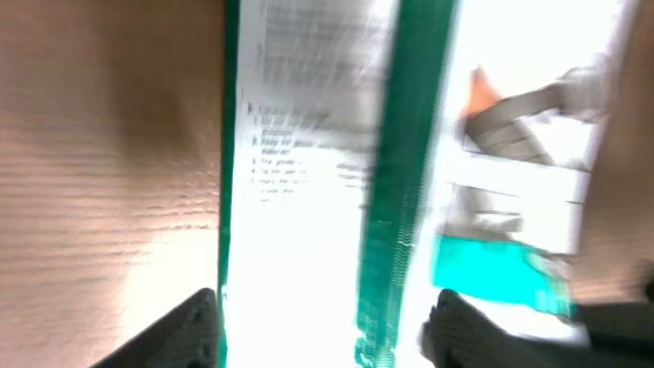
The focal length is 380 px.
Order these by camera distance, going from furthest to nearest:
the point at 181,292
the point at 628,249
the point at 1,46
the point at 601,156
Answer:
the point at 628,249
the point at 601,156
the point at 181,292
the point at 1,46

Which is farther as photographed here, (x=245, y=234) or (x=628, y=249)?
(x=628, y=249)

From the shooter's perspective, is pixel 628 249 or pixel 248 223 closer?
pixel 248 223

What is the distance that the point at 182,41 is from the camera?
11.8cm

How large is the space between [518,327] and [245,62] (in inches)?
4.81

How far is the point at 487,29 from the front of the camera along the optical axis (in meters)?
0.136

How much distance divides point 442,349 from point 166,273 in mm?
96

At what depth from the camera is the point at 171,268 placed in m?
0.134

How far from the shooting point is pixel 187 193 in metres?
0.130

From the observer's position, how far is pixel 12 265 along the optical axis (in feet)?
0.384

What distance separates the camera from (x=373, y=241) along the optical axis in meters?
0.144

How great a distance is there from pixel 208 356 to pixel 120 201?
61 millimetres

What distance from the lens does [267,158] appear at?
0.127 meters

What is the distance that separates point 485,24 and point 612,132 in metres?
0.108

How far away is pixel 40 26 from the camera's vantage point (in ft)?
0.344

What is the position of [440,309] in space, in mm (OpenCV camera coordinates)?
(25, 28, 86)

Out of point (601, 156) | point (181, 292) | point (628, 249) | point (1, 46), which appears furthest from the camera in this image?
point (628, 249)

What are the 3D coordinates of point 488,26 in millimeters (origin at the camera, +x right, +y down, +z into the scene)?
(58, -57, 136)

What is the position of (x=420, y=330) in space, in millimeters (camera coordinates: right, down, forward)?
(38, 60, 157)

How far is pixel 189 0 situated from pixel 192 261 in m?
0.087

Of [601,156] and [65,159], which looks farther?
[601,156]

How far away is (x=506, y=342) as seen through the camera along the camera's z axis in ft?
0.219

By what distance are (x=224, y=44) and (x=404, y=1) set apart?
6.1 cm
